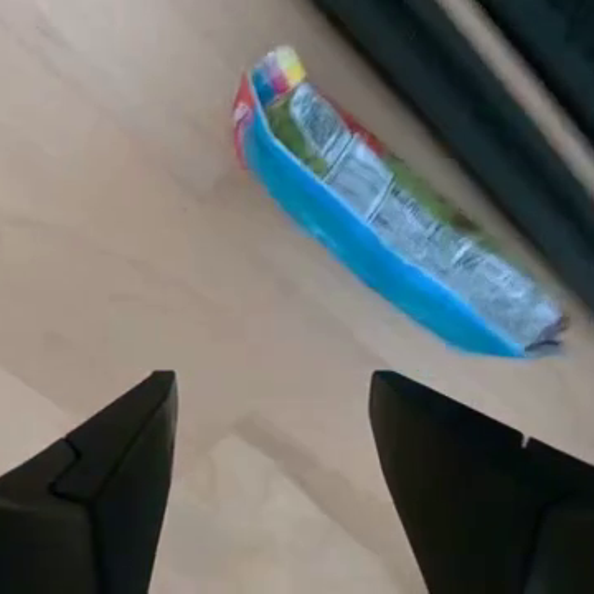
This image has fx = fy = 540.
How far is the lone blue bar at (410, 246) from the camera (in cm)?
16.9
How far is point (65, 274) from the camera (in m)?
0.195
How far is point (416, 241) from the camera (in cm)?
16.2
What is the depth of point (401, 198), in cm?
16.2
